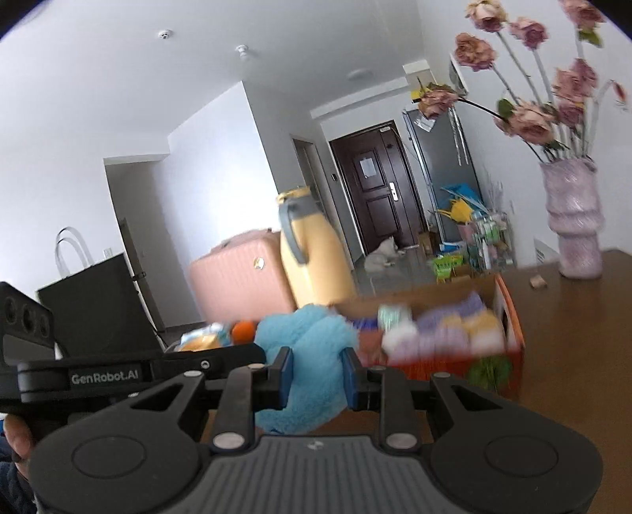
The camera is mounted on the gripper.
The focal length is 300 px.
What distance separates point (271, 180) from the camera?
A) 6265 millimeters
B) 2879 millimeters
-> B) 2879 millimeters
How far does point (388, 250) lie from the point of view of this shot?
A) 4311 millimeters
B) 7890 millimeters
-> A) 4311 millimeters
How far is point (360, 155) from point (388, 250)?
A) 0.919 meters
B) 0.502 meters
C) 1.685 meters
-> C) 1.685 meters
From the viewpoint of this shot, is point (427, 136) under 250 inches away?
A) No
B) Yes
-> B) Yes
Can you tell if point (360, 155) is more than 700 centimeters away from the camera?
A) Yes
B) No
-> B) No
